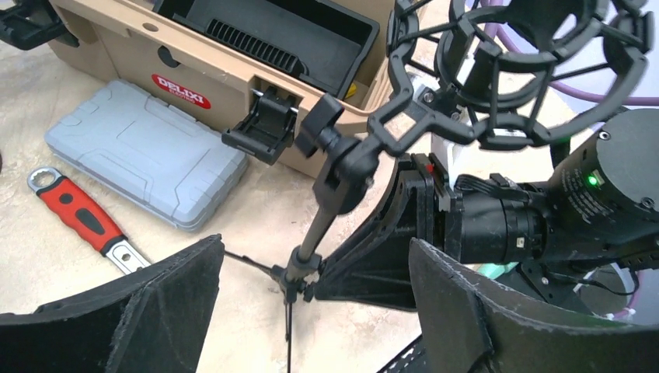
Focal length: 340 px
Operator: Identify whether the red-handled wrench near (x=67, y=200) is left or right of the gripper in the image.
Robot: Left.
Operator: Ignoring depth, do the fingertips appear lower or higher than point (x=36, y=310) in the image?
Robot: Higher.
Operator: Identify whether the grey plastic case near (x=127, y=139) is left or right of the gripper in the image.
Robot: Left.
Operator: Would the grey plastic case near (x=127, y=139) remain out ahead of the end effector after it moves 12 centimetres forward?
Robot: Yes.
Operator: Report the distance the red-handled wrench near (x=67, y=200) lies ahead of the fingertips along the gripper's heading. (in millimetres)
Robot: 157 millimetres.
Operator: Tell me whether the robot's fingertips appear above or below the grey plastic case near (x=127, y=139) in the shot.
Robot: Below.
